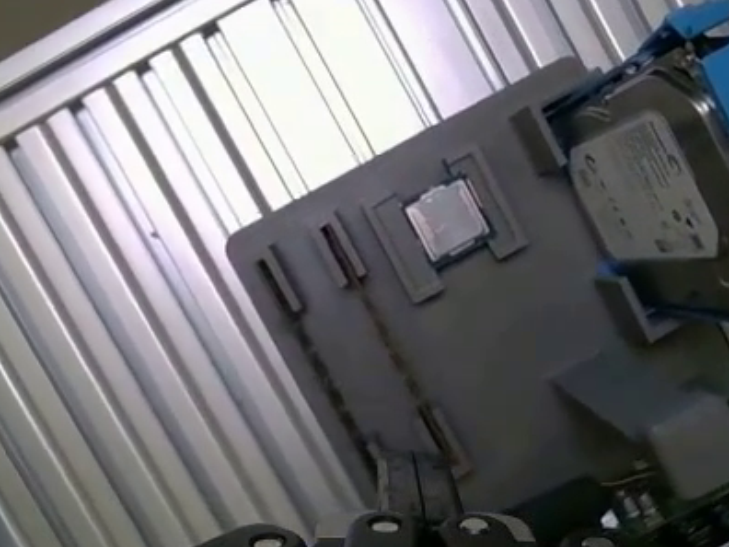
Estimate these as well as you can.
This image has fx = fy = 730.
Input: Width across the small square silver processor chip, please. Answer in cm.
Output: 3.4 centimeters
